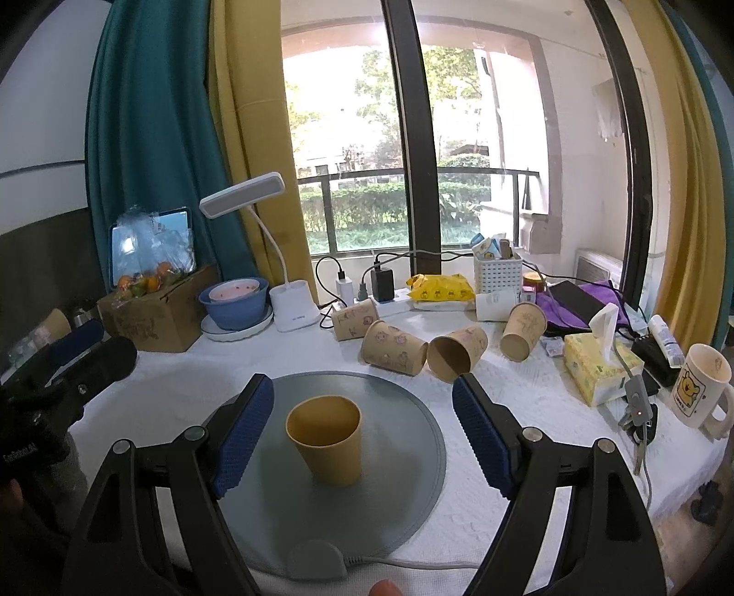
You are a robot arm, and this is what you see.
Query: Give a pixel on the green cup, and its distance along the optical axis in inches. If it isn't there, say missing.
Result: missing
Query: Checking: how far is point (143, 223) from my camera right now? Tell me briefly.
Result: Point (143, 223) appears at a camera distance of 20.6 inches.
Query: Give a pixel on a round grey mat, and its distance along the optical axis in inches. If it isn't there, say missing.
Result: (408, 440), 11.6 inches
Query: What is the Euclidean distance between point (322, 87) and point (192, 150)? Use a full sentence.
Result: The actual distance between point (322, 87) and point (192, 150) is close to 59.9 inches.
Query: Locate a tissue box with one point. If it isn't there, say missing.
Result: (596, 367)
Query: Locate a desk lamp with one point. If it isn't there, say missing.
Result: (293, 306)
Query: Locate the blue bowl with one point. If it isn't there, say missing.
Result: (234, 302)
